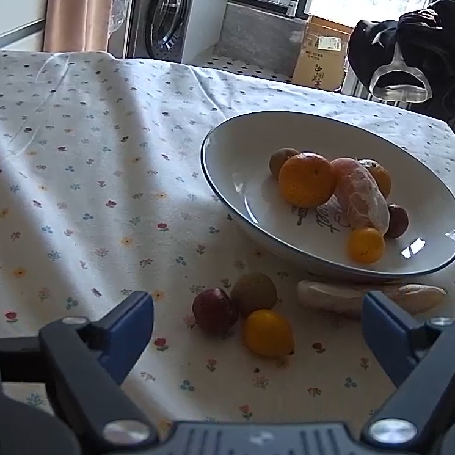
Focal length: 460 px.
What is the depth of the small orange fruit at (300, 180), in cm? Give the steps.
Real size ~ 4.3 cm
Edges: (278, 180), (336, 180)
Apparent size = 336 - 278 = 58 px
Distance = focal length * real size / apparent size = 460 * 4.3 / 58 = 34.1 cm
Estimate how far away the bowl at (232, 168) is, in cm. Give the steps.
Real size ~ 20.2 cm
Edges: (207, 136), (454, 259)
Apparent size = sqrt((454 - 207)**2 + (259 - 136)**2) = 276 px
Distance = focal length * real size / apparent size = 460 * 20.2 / 276 = 33.7 cm
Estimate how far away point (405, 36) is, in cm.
123.3
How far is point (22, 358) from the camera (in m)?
0.086
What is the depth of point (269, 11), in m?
2.785
